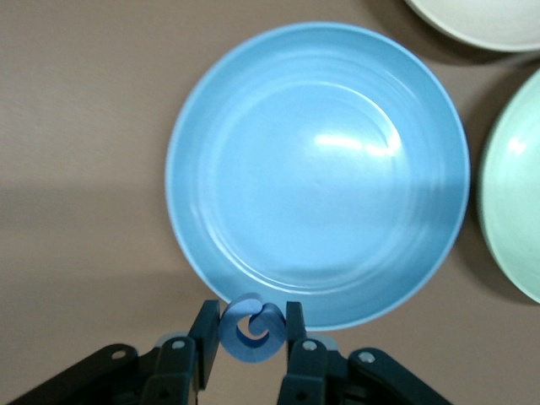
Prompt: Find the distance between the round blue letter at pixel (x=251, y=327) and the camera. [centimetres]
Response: 15.3

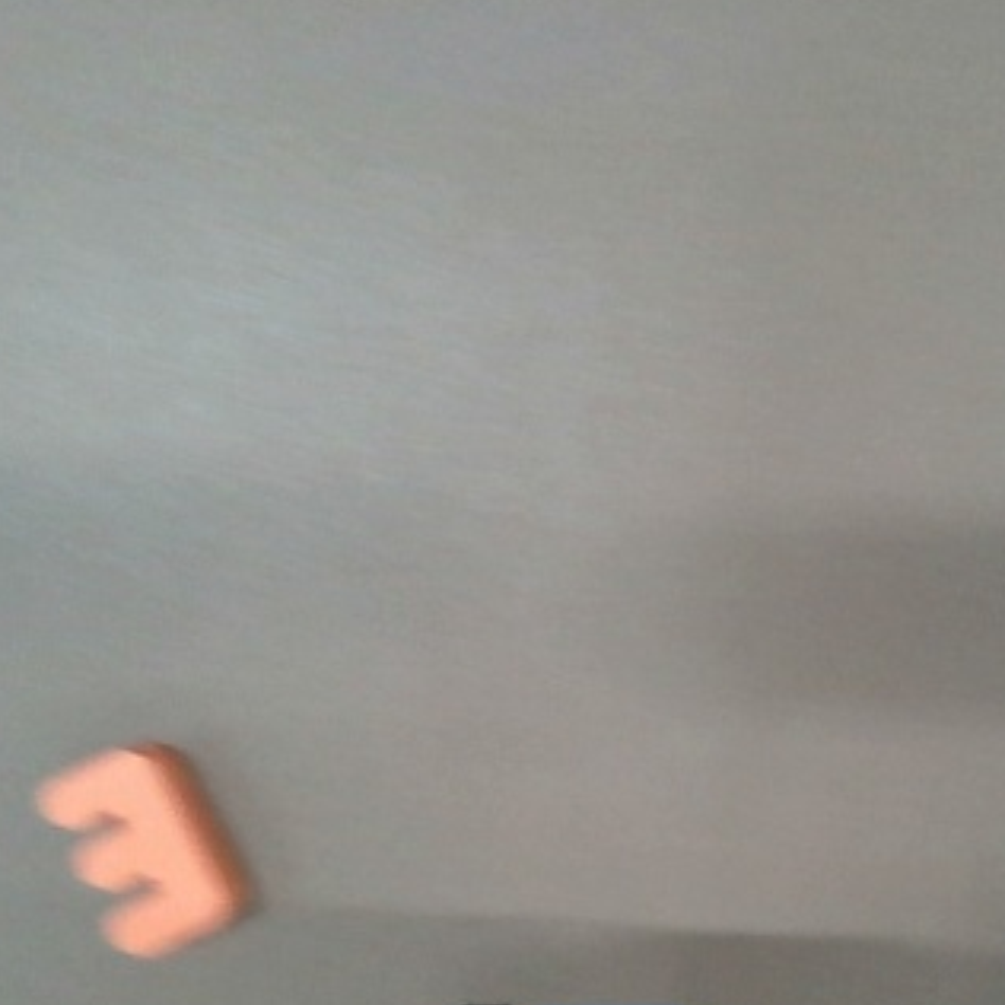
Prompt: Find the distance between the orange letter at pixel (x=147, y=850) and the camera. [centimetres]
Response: 19.8

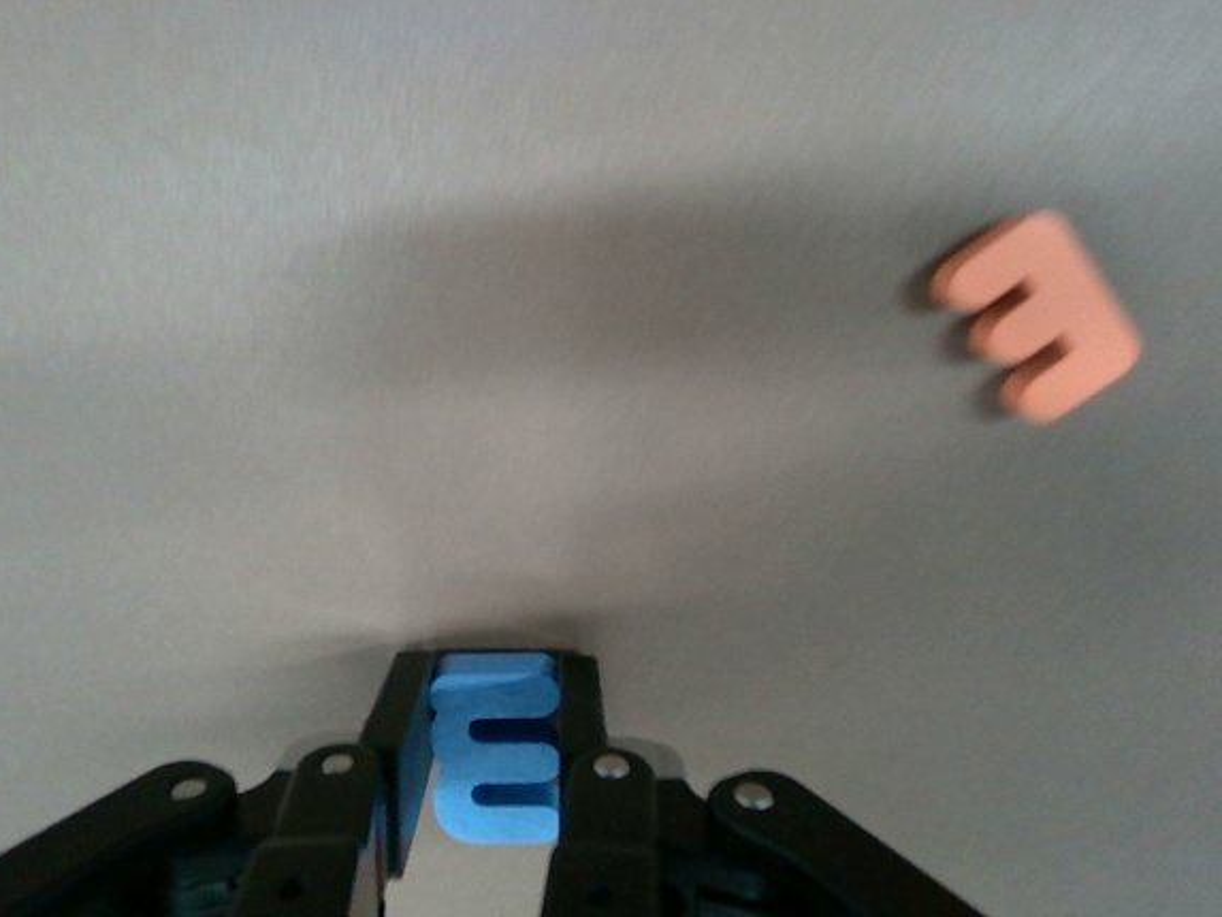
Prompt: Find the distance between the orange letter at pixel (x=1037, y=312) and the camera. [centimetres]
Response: 13.6

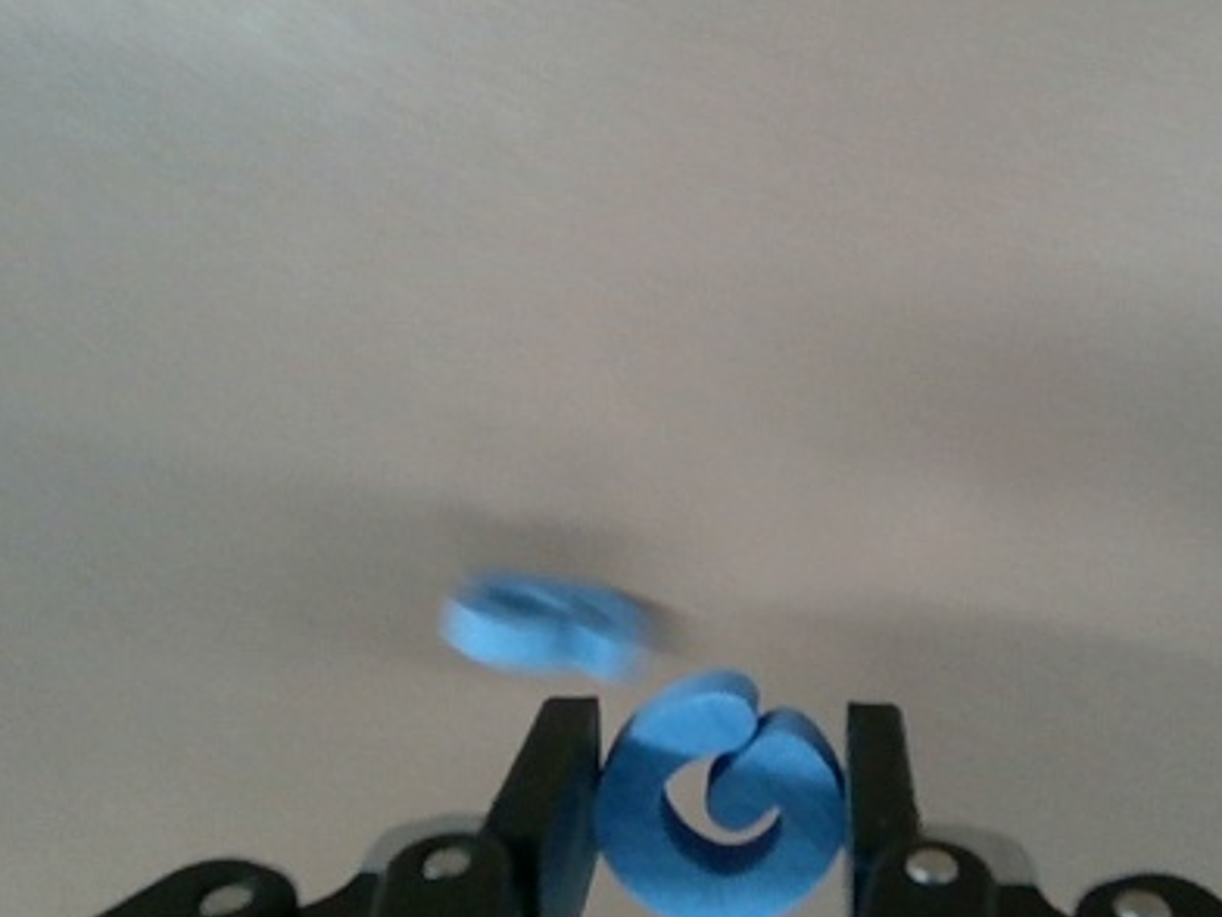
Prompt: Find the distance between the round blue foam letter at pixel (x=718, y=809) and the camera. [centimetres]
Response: 15.3

